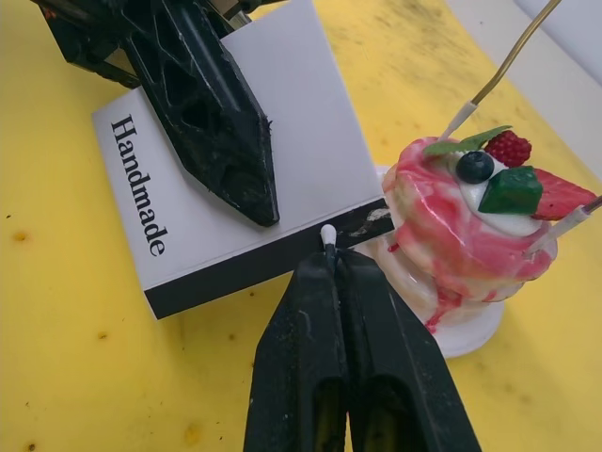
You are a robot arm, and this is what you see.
Prompt: Which has more distance from the camera: the surface at [405, 104] or the match at [327, 235]? Reply in plain English.
Response: The surface at [405, 104] is deeper.

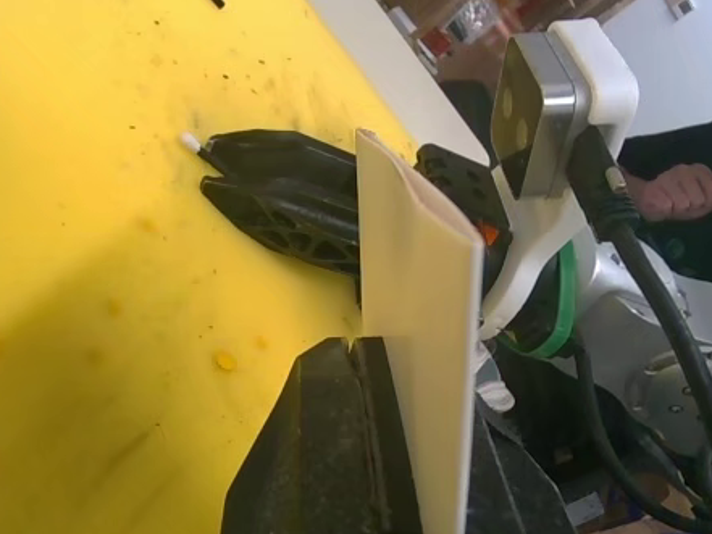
Prompt: Which has more distance from the camera: the surface at [609, 175] or the surface at [165, 73]? Reply in plain English.
Response: The surface at [165, 73] is deeper.

